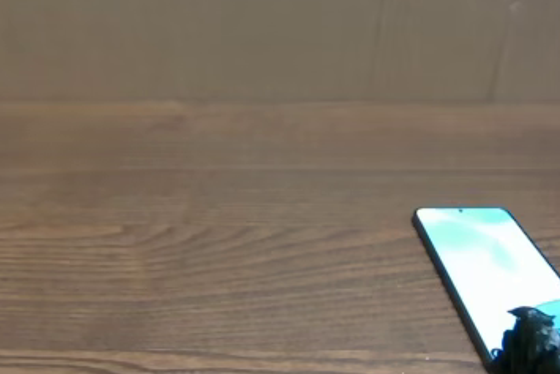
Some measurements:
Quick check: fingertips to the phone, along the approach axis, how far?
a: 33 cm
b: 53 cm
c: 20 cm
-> c
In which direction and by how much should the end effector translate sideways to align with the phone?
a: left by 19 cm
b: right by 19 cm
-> b
